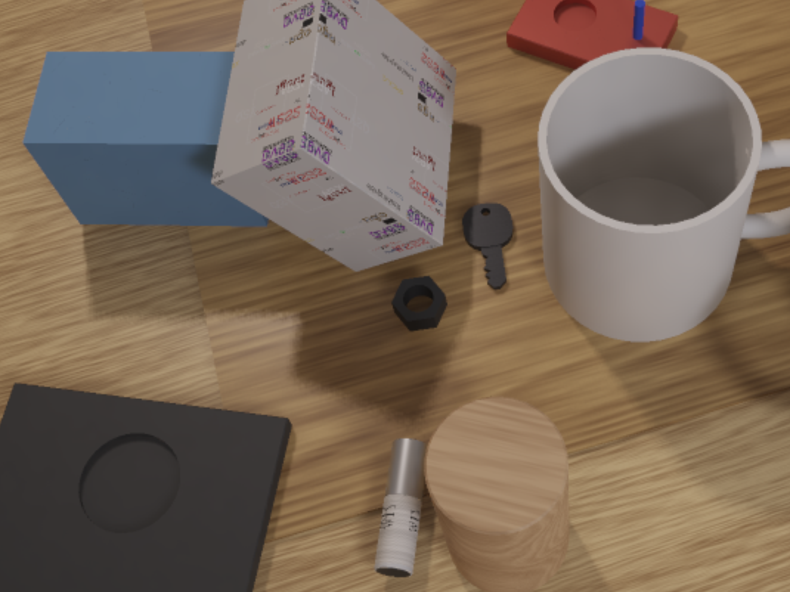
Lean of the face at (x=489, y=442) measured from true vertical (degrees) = 90
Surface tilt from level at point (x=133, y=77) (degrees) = 0
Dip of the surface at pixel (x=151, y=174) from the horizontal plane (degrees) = 90
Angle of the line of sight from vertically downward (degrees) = 27
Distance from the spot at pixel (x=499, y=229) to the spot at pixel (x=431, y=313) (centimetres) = 5.0
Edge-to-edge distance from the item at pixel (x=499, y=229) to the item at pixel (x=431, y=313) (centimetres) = 1.9
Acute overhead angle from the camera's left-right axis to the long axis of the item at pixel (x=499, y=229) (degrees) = 84
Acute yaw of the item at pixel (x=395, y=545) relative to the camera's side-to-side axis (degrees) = 82
